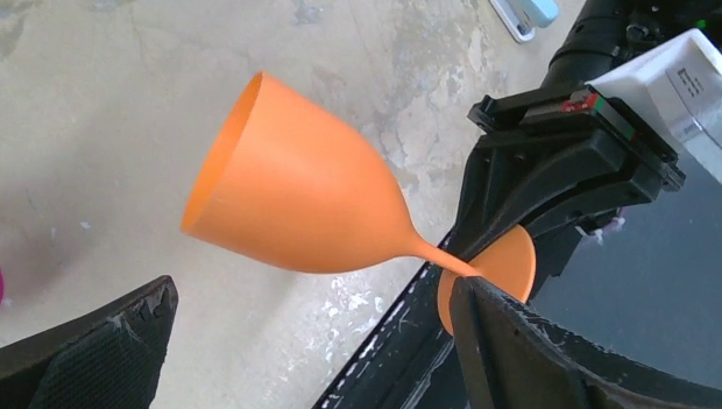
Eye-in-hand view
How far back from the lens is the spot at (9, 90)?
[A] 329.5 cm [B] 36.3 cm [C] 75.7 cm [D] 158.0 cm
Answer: [B] 36.3 cm
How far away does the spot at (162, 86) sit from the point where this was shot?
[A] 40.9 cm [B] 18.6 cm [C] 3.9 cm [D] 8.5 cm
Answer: [A] 40.9 cm
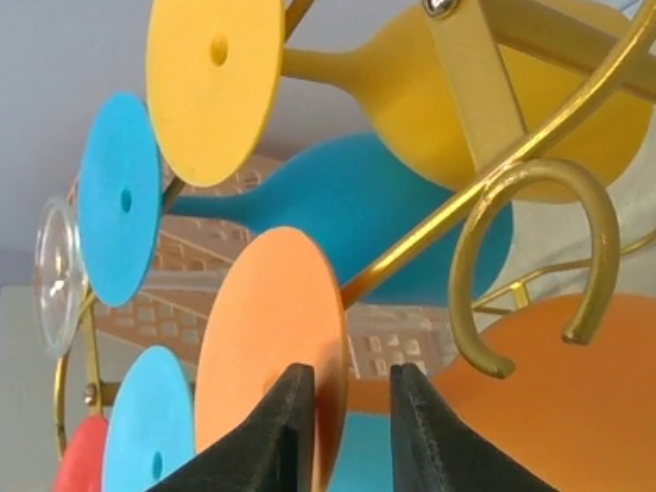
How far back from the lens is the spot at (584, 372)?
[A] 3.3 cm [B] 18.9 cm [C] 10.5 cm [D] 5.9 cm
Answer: [B] 18.9 cm
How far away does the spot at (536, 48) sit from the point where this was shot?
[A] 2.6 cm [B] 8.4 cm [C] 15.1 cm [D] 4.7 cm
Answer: [C] 15.1 cm
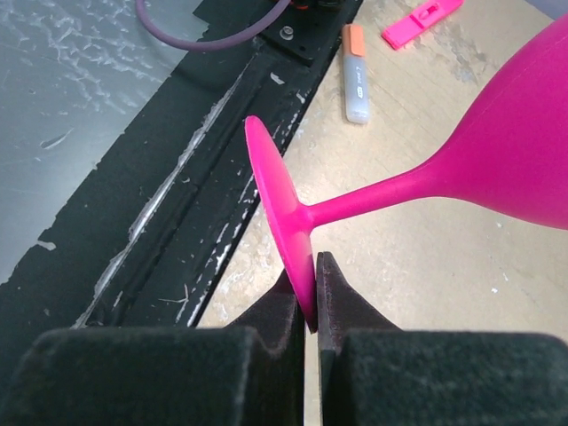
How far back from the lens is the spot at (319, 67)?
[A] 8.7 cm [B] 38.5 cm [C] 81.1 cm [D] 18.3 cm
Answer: [B] 38.5 cm
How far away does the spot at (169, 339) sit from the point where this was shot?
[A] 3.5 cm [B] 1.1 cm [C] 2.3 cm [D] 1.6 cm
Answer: [A] 3.5 cm
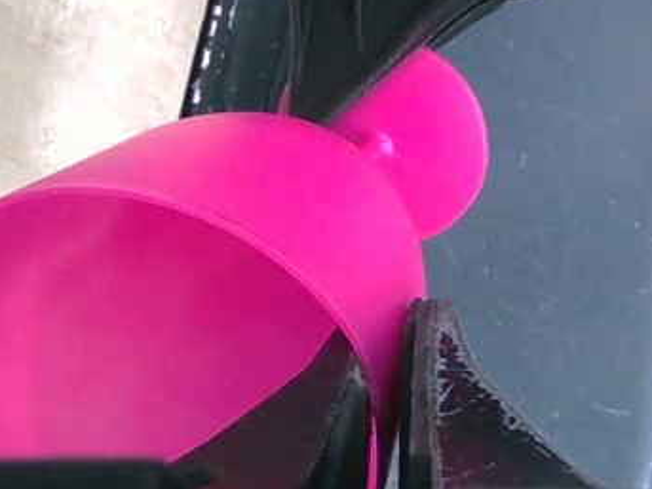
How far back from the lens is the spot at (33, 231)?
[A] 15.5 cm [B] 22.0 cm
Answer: [A] 15.5 cm
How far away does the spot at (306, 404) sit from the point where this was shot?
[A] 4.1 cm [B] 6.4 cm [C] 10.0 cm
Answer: [C] 10.0 cm
